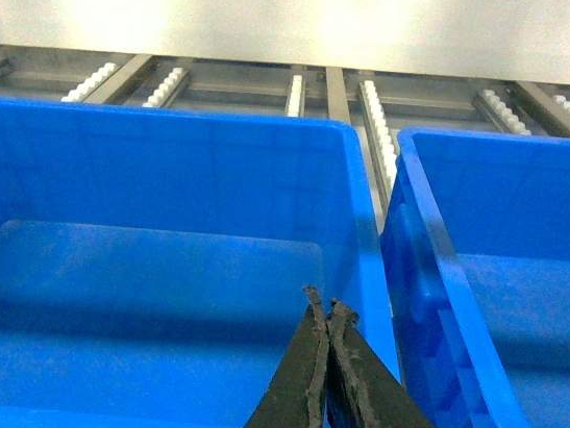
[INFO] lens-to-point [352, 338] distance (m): 0.083
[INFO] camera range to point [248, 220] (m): 0.486
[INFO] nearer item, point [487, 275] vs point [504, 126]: point [487, 275]
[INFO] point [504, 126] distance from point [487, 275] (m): 0.528
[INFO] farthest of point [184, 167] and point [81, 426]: point [184, 167]
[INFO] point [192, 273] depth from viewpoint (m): 0.459
